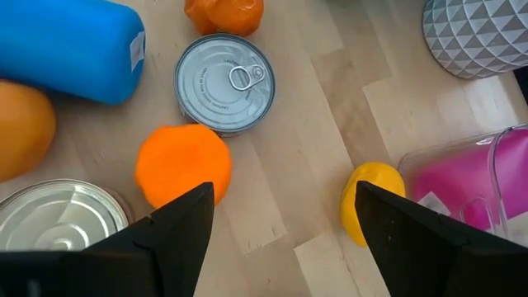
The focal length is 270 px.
Scanning the camera image from right to left, does the yellow fruit located at x=26, y=110 show up later than the gripper?
[1] no
[2] yes
2
If a perception system reported the small silver can located at x=224, y=77's side relative to the gripper in the camera view without error, which side would it report, left or right?
[1] right
[2] left
2
If the blue bottle located at x=72, y=40 were slid sideways to the nearer side edge of the photo, which edge would it reach, right or left?
[1] left
[2] right
1
With the gripper at the image centre, which of its sides is less likely to bump the yellow fruit located at x=26, y=110, left or right?
[1] left
[2] right
2
